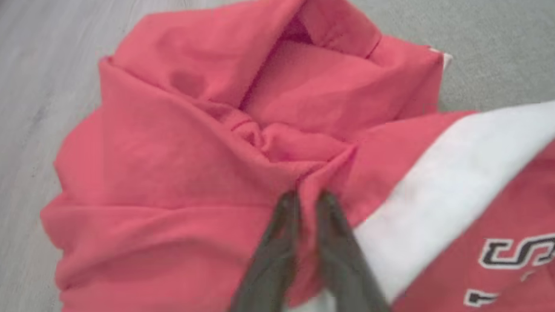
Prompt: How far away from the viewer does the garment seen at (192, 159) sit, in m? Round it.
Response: 0.10 meters

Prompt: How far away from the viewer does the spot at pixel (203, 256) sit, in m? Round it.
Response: 0.10 meters

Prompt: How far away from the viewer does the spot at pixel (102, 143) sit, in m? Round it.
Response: 0.12 meters

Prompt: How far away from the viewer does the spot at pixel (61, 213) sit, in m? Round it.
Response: 0.11 meters

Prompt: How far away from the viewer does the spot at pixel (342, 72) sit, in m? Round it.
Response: 0.11 meters

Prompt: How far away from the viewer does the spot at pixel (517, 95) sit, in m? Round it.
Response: 0.16 meters

